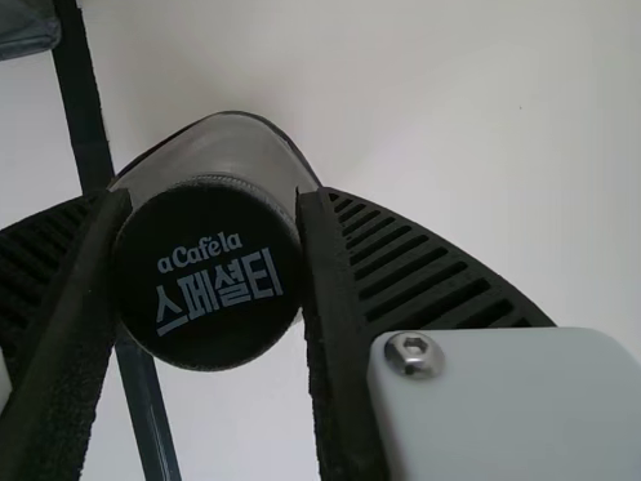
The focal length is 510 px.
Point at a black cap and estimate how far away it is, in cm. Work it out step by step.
Location: (208, 255)
Edges: (207, 177), (207, 369)
Apparent size = 369 - 177 = 192 px
True size ~ 3.9 cm
Depth = focal length * true size / apparent size = 510 * 3.9 / 192 = 10.4 cm
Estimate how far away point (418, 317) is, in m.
0.076
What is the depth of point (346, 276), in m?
0.085
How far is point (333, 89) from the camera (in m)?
0.268
